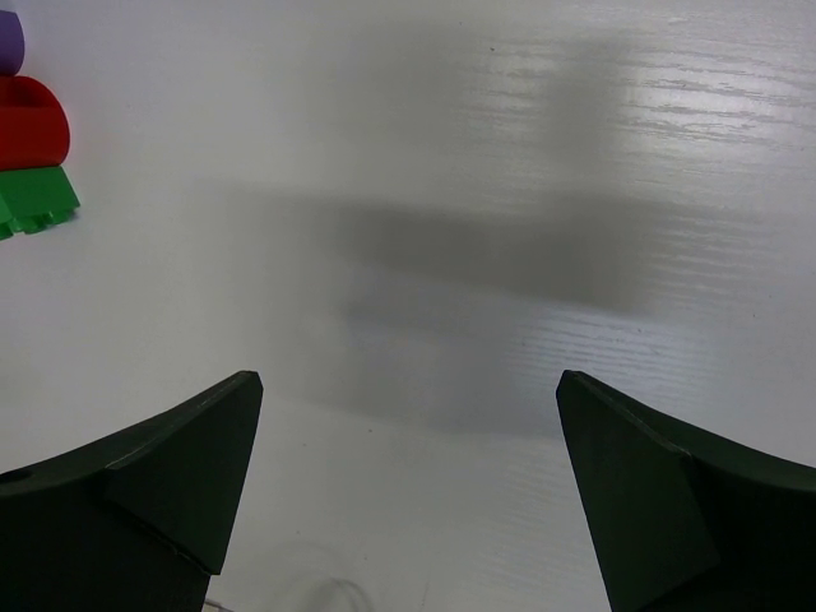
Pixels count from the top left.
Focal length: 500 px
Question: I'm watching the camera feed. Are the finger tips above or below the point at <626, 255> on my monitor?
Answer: Below

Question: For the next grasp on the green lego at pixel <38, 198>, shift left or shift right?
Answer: Left

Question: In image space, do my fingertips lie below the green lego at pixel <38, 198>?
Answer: Yes

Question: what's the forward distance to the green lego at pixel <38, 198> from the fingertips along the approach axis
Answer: 9.5 cm

